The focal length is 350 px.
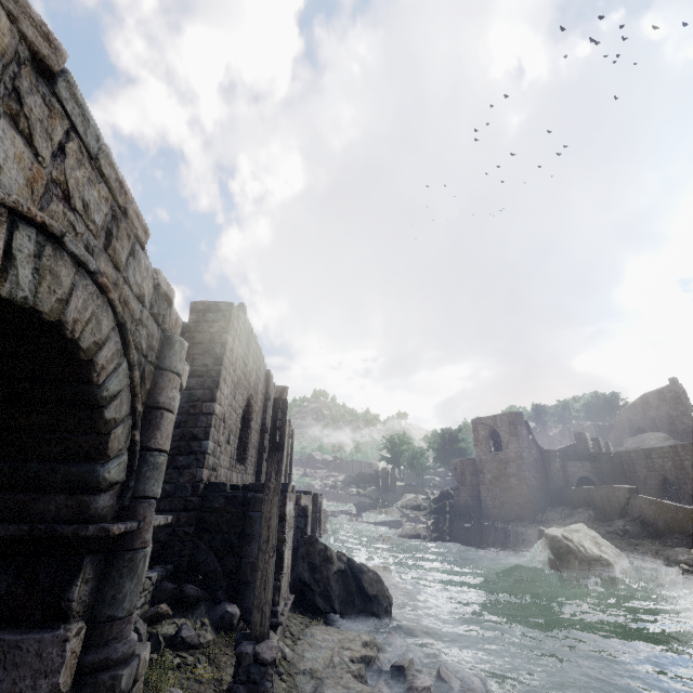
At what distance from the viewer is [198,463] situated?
9.22 metres

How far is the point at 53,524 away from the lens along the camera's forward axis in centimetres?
388

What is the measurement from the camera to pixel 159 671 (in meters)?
5.62

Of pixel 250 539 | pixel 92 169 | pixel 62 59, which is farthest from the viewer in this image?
pixel 250 539

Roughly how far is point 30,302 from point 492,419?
4485 centimetres

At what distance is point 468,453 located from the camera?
7244 cm

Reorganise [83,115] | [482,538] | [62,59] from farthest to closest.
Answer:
[482,538] → [83,115] → [62,59]

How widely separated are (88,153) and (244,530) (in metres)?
8.60

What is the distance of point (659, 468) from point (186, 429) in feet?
149

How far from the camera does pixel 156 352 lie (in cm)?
553

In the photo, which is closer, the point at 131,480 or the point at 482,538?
the point at 131,480

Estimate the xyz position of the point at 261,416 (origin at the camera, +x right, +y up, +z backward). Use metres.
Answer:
(-4.70, -3.86, -19.17)

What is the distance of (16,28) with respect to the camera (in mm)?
2516

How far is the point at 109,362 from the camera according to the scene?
405 centimetres

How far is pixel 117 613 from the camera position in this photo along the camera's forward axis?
4328 millimetres

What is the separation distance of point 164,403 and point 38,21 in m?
4.40

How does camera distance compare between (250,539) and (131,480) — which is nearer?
(131,480)

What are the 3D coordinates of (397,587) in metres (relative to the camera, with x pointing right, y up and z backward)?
(2.33, -10.93, -15.72)

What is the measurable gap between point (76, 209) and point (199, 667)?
730 centimetres

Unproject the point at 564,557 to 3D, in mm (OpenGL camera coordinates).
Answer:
(13056, -12603, -20734)

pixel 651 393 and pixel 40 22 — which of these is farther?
pixel 651 393

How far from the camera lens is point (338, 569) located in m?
12.4

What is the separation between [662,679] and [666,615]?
7115 mm
